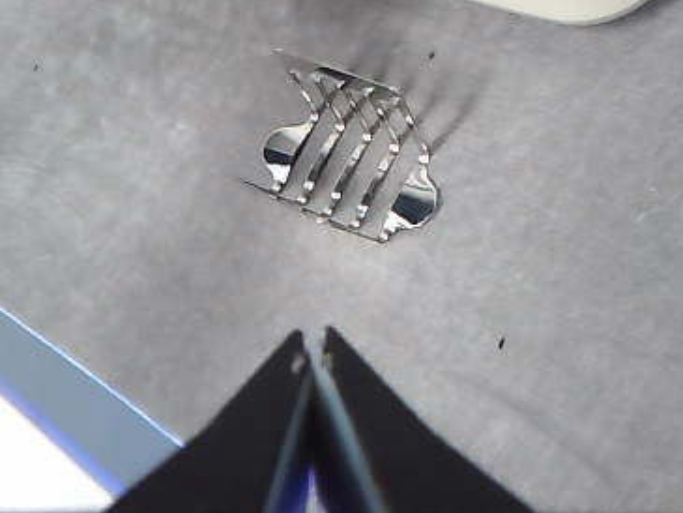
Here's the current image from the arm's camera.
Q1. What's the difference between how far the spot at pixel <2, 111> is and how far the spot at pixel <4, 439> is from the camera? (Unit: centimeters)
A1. From the viewpoint, the spot at pixel <2, 111> is farther than the spot at pixel <4, 439> by approximately 8.0 centimeters.

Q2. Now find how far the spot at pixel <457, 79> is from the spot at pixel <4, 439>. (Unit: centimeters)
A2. In the real scene, the spot at pixel <4, 439> and the spot at pixel <457, 79> are separated by 34.7 centimeters, point to point.

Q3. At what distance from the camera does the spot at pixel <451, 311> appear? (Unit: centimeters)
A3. In this image, the depth of the spot at pixel <451, 311> is roughly 43.0 centimeters.

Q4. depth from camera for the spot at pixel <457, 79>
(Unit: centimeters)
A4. The spot at pixel <457, 79> is at a depth of 46.0 centimeters.

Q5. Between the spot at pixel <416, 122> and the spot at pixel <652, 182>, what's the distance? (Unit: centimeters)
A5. In the real scene, the spot at pixel <416, 122> and the spot at pixel <652, 182> are separated by 12.7 centimeters, point to point.

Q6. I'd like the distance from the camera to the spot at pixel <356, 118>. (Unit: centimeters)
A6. The camera sees the spot at pixel <356, 118> at a depth of 47.8 centimeters.

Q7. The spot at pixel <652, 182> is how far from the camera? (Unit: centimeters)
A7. Judging by eye, the spot at pixel <652, 182> is 40.5 centimeters from the camera.

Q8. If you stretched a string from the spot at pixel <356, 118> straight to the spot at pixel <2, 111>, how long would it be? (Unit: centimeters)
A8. Going straight from the spot at pixel <356, 118> to the spot at pixel <2, 111> covers 28.5 centimeters.

